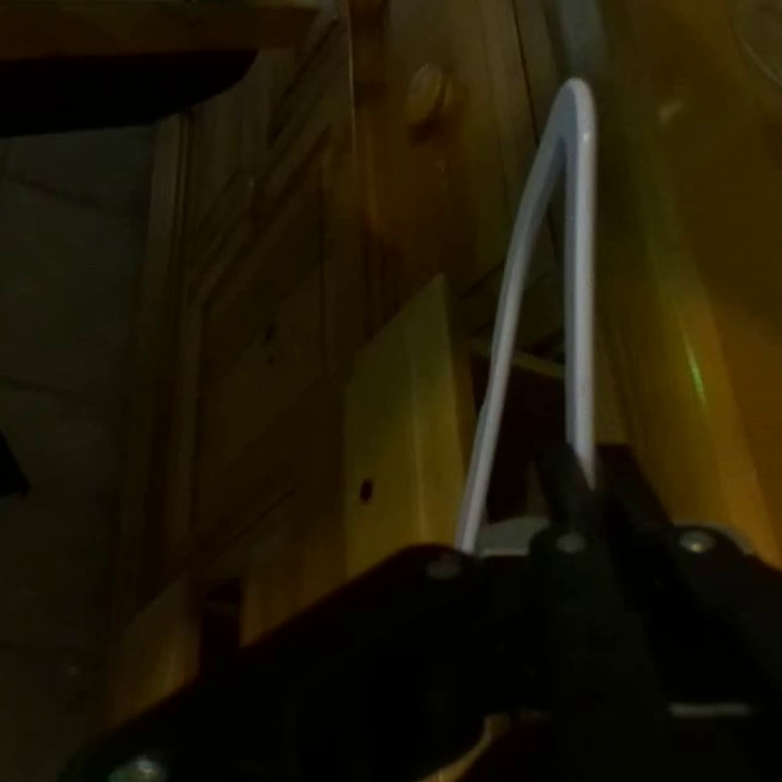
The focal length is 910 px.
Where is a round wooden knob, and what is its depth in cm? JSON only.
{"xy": [428, 94], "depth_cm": 62.9}
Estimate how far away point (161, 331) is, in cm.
113.7
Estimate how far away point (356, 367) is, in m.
0.478
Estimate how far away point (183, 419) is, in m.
1.017
